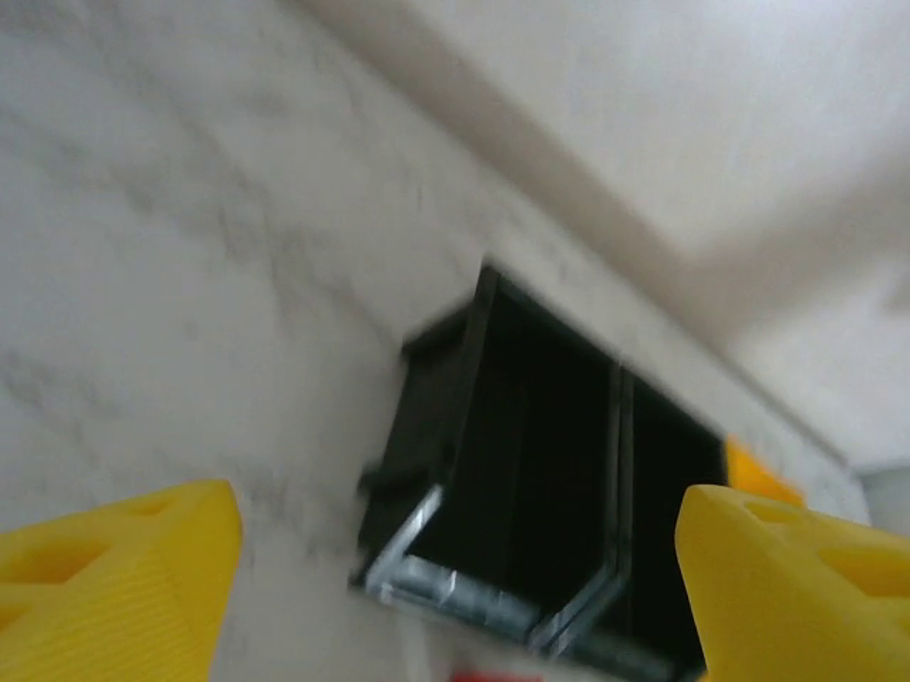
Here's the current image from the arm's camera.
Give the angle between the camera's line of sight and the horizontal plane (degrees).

44°

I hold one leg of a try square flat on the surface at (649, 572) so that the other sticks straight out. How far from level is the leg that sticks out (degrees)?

2°

